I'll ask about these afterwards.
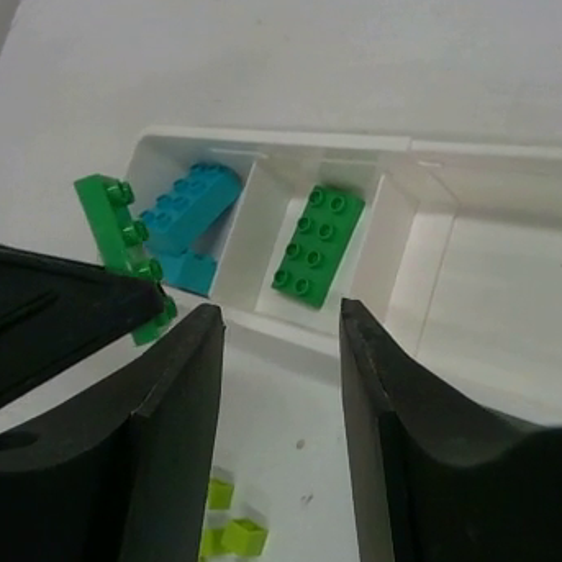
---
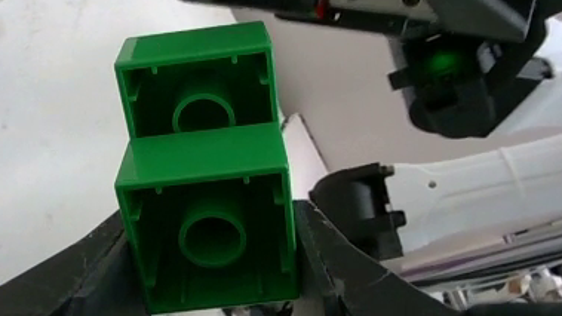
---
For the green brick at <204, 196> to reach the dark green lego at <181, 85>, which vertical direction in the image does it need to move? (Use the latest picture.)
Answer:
up
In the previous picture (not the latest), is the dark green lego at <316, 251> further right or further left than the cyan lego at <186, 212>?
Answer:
right
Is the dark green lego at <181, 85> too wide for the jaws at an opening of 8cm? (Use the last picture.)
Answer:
no
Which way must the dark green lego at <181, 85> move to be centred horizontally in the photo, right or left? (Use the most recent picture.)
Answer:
right
